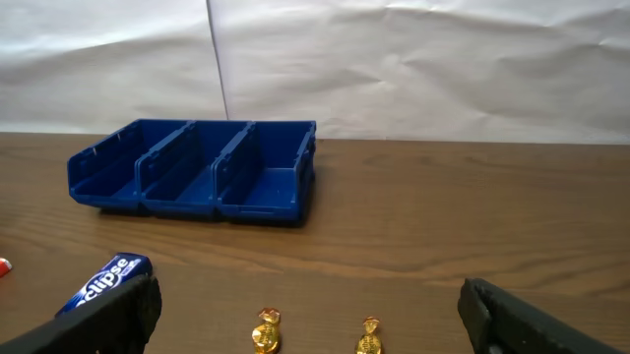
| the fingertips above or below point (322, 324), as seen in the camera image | Above. |
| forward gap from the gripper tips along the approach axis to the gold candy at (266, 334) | 9.5 centimeters. |
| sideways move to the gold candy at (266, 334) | 4.0 centimeters to the left. |
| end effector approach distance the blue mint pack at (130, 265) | 16.1 centimeters. |
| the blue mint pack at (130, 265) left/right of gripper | Left. |
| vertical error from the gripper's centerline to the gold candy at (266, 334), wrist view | 15.9 centimeters down. |
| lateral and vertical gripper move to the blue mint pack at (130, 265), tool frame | 18.3 centimeters to the left; 14.9 centimeters down. |
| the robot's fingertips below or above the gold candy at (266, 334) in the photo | Above. |
